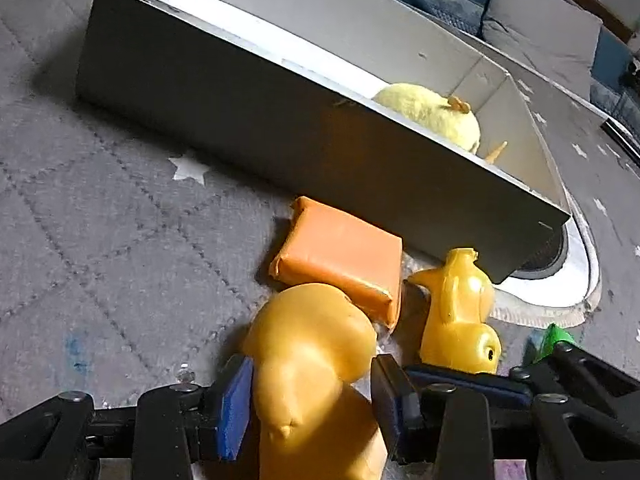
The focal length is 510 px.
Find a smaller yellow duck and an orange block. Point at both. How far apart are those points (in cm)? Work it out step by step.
Smaller yellow duck: pixel (459, 311), depth ~ 22.4 cm
Orange block: pixel (338, 259), depth ~ 22.4 cm
Difference across the image ~ 6.0 cm
Depth difference = 22.4 - 22.4 = 0.0 cm
Straight-line distance = sqrt(difference across the image**2 + depth difference**2) = sqrt(6.0**2 + 0.0**2) = 6.0 cm
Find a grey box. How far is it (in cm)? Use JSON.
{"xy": [242, 91], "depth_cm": 22.9}
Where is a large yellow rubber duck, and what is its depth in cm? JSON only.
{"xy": [311, 380], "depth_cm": 13.9}
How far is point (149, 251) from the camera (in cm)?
20.9
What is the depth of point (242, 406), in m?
0.117
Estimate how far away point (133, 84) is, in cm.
23.2
